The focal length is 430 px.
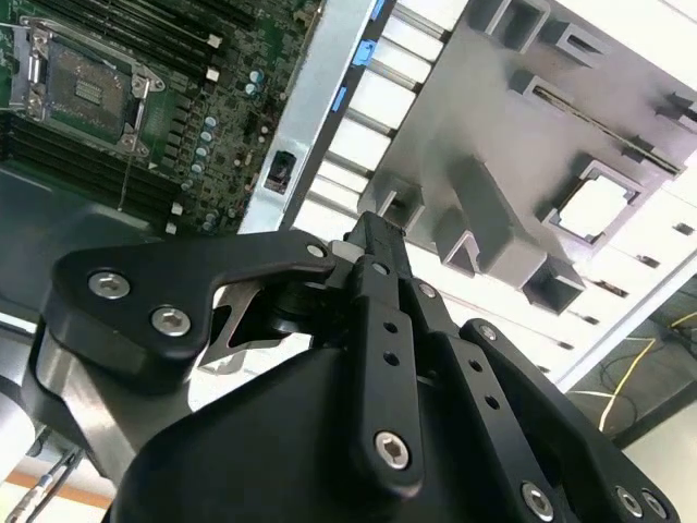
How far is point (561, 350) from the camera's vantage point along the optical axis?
465mm

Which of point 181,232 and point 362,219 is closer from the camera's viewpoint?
point 362,219

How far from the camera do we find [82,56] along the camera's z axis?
307 mm

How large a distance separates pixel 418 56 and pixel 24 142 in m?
0.318

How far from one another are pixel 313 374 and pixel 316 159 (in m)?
0.288

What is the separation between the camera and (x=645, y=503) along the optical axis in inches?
3.16

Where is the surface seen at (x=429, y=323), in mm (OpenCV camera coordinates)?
(21, 16, 110)

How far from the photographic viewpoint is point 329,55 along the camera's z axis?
166 millimetres

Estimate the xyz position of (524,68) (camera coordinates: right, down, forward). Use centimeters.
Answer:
(13.1, -14.1, 31.5)

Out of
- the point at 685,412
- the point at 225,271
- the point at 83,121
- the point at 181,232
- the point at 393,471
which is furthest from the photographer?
the point at 685,412

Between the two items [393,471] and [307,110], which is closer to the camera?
[393,471]

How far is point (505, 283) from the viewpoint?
0.250 metres

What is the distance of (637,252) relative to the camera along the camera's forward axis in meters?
0.399

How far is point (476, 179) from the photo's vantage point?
0.331 m

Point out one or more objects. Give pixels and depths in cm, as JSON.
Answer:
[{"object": "cpu", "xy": [594, 207], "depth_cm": 35.3}, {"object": "socket", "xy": [82, 82], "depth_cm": 31.7}, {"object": "fixture", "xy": [512, 142], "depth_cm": 34.3}]

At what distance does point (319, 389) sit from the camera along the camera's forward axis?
78 millimetres

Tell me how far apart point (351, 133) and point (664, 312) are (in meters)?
1.526

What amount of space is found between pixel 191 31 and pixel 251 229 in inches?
7.11
